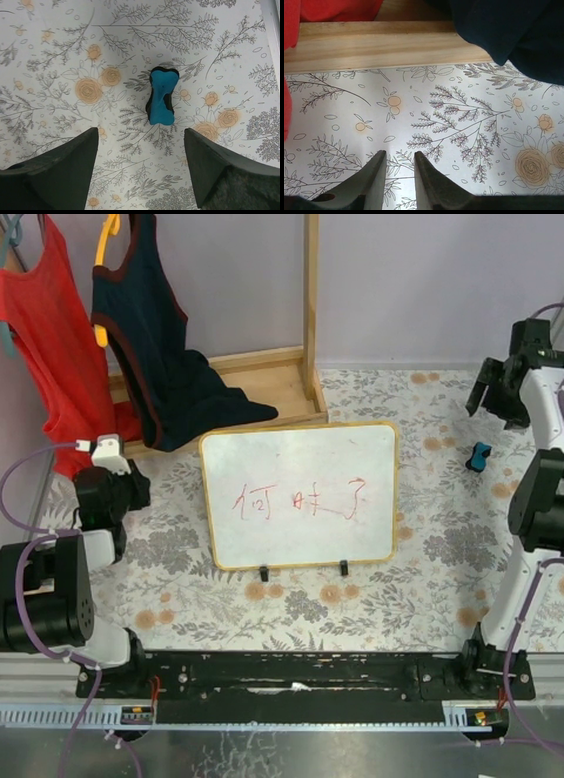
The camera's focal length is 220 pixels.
Operator: how far sideways is the dark vest at (545, 36) from the tool tip
Robot: Right 6.0 cm.
Operator: What's the distance to the dark vest at (545, 36) from the camera position?
Robot: 8.9 cm.
